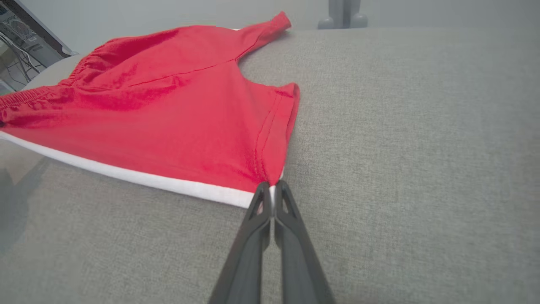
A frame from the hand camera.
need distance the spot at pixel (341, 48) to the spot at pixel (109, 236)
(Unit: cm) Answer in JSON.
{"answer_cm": 30.9}
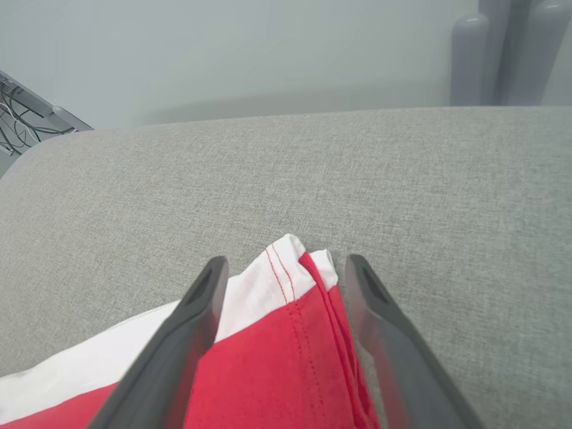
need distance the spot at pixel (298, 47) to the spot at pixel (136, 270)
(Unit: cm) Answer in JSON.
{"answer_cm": 35.7}
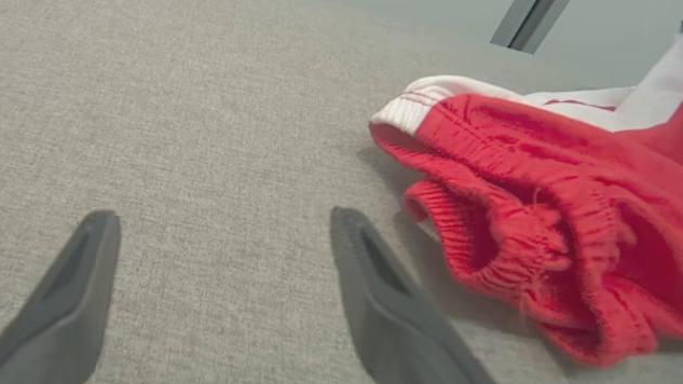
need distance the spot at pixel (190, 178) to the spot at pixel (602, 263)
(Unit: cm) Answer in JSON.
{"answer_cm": 15.0}
